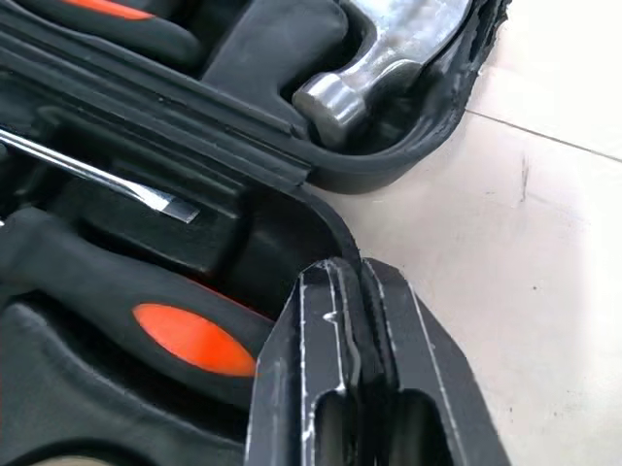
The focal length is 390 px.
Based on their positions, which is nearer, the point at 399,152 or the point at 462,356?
the point at 462,356

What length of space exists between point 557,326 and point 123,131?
0.148 meters

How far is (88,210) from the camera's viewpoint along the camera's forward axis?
11.2 centimetres

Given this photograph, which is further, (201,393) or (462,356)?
(201,393)

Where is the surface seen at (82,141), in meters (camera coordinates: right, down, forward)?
(-0.066, -0.027, 0.112)

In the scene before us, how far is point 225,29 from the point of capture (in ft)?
0.419

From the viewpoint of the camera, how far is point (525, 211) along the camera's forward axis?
135 millimetres

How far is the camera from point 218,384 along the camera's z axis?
0.307ft

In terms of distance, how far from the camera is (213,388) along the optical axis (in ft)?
0.309

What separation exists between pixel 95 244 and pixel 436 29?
0.127m

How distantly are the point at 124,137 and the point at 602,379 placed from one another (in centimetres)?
16.4

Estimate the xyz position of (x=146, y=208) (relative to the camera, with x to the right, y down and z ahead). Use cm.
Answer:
(-4.7, -0.8, 11.3)

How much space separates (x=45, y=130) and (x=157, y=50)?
1.64 inches

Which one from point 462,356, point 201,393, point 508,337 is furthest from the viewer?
point 508,337

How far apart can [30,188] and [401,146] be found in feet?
0.355

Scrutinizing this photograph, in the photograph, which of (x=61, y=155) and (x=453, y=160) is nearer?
(x=61, y=155)

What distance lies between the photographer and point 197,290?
0.333ft

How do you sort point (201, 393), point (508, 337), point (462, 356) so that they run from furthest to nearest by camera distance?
point (508, 337), point (201, 393), point (462, 356)

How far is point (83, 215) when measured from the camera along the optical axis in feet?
0.368

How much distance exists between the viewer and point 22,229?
0.100m

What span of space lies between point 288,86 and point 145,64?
0.043 metres

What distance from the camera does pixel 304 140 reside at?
0.107m

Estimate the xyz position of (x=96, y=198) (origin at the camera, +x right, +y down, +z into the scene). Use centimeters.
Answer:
(-6.2, -1.1, 11.3)
